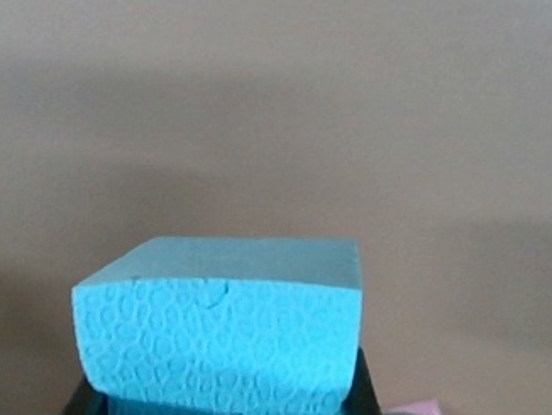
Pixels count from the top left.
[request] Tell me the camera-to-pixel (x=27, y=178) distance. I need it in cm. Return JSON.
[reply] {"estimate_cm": 38.1}
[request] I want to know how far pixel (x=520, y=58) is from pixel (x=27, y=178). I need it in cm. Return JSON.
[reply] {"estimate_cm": 27.9}
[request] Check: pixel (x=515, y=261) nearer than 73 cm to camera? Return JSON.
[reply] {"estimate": true}
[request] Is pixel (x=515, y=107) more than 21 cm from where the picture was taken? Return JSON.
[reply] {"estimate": true}
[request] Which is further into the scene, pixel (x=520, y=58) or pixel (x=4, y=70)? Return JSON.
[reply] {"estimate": "pixel (x=4, y=70)"}
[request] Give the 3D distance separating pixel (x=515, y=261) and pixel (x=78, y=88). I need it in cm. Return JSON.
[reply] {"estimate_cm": 25.3}
